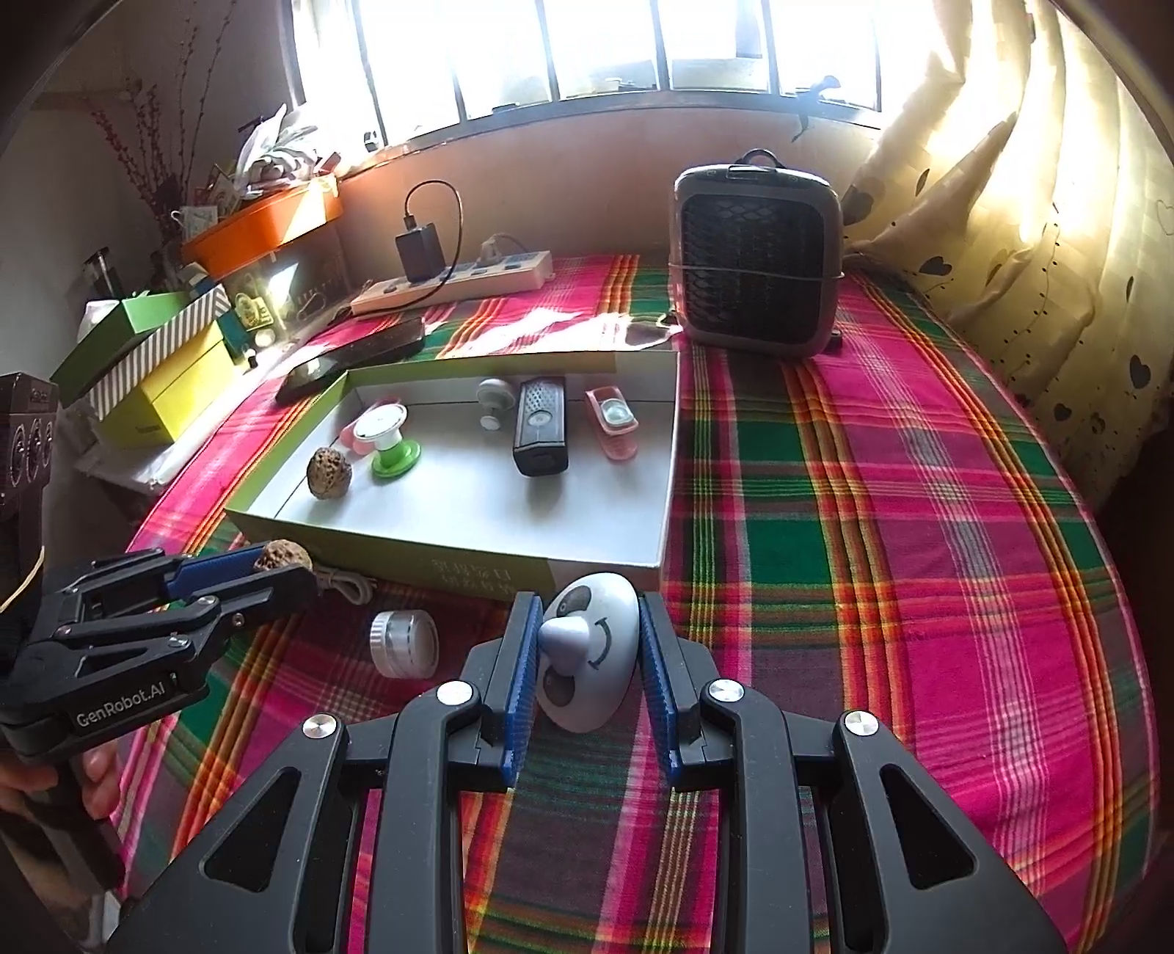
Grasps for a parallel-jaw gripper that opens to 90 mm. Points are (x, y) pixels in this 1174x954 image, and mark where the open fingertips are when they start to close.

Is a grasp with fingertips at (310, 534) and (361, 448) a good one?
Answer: No

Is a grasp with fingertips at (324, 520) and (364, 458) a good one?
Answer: No

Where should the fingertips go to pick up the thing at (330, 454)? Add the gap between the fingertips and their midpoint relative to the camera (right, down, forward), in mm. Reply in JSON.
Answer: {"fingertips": [[318, 520], [353, 458]], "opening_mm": 53, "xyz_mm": [-148, -3, 242]}

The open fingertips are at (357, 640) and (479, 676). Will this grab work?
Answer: Yes

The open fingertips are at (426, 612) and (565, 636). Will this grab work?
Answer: No

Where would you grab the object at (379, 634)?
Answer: [[355, 654], [481, 654]]

